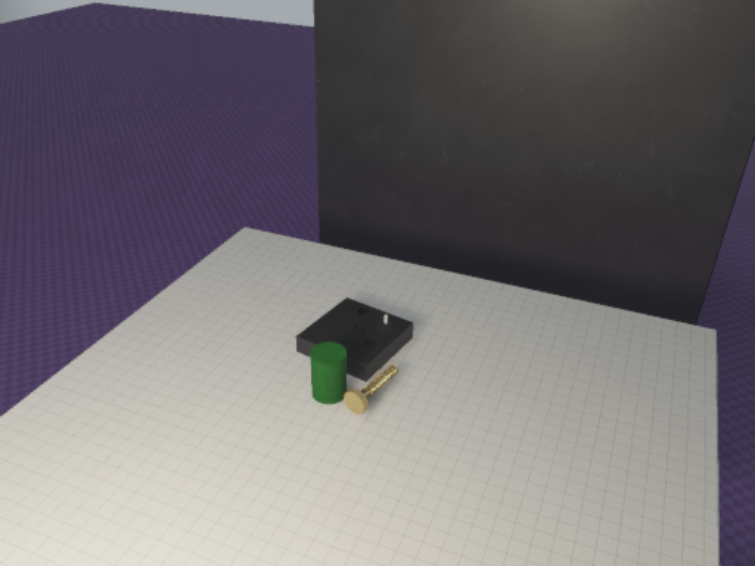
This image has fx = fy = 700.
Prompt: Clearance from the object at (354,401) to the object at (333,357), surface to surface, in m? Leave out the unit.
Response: 0.01

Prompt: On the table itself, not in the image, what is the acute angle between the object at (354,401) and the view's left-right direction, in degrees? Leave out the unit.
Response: 53

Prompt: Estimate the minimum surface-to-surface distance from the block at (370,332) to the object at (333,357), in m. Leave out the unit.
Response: 0.02

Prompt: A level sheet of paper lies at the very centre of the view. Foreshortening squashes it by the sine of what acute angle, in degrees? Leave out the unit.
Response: 31

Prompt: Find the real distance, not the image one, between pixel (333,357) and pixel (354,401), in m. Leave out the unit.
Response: 0.05

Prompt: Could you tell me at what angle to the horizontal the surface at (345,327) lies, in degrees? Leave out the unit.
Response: 0

